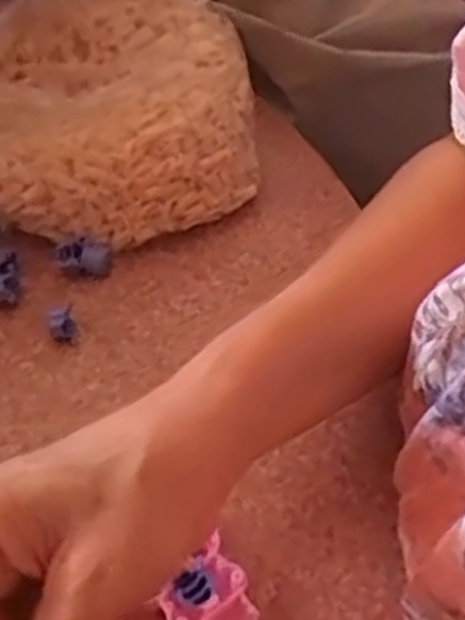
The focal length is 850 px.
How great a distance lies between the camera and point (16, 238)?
506 mm

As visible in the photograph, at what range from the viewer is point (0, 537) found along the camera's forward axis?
0.25 metres

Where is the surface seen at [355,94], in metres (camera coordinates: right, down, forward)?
(0.089, -0.156, 0.619)

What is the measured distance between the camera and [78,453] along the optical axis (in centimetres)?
26.3

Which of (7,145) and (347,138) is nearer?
(7,145)

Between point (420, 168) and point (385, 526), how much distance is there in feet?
0.55

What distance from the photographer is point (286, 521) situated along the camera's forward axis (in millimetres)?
378

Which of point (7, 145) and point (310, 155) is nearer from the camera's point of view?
point (7, 145)

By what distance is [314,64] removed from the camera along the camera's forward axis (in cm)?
61.4

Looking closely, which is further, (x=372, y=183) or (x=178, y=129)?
(x=372, y=183)

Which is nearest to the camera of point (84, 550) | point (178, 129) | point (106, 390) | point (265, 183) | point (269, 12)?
point (84, 550)

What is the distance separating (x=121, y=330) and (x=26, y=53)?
9.06 inches

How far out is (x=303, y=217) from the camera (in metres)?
0.53

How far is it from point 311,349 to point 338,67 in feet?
1.15

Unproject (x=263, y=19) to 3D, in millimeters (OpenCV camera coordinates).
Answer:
(21, -204, 599)

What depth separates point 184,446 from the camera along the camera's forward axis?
265mm

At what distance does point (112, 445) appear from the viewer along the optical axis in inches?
10.38

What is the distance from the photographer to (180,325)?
1.512 feet

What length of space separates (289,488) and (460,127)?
174 millimetres

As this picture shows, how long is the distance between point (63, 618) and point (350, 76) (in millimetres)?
472

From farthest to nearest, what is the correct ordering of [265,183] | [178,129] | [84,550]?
[265,183]
[178,129]
[84,550]

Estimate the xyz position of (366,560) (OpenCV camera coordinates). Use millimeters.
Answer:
(57, 107, 364)
